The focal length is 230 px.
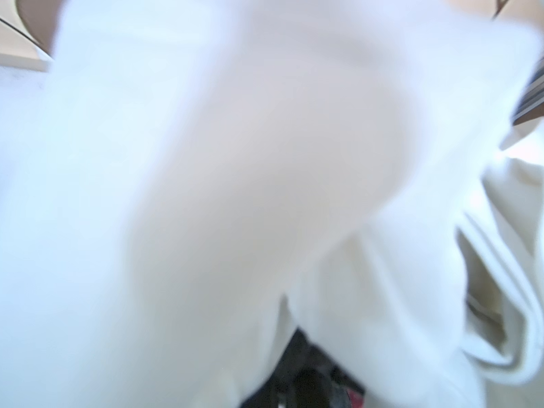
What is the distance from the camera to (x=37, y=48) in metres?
0.298

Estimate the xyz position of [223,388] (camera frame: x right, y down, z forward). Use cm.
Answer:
(-2.6, 9.6, 13.0)

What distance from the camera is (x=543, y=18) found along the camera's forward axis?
249mm

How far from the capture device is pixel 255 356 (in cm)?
7.3

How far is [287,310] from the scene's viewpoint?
13.1 centimetres

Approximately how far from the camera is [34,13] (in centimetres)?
26.5

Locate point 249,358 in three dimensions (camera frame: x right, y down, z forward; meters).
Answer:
(-0.007, 0.046, 0.074)

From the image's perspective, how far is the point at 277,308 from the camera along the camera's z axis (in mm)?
133

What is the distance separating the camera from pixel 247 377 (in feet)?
0.217

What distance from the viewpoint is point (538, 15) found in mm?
247

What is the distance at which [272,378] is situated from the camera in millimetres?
65

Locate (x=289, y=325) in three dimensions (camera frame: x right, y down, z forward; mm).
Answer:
(10, 63, 129)
